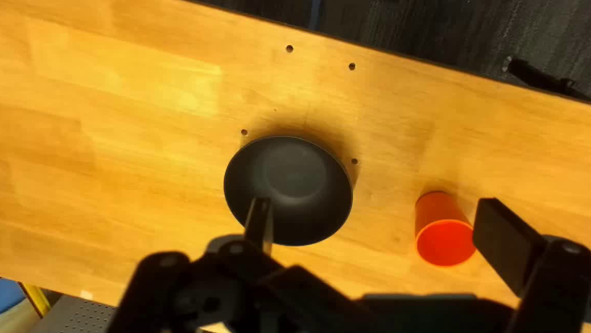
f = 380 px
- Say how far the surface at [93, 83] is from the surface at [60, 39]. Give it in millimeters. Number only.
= 66
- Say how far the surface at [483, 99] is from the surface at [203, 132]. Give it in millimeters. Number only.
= 376
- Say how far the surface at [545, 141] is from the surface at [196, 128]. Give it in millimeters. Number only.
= 465
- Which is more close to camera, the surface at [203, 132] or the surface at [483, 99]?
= surface at [483, 99]
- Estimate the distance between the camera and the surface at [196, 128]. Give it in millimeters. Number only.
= 548
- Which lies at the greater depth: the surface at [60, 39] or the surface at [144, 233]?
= surface at [144, 233]
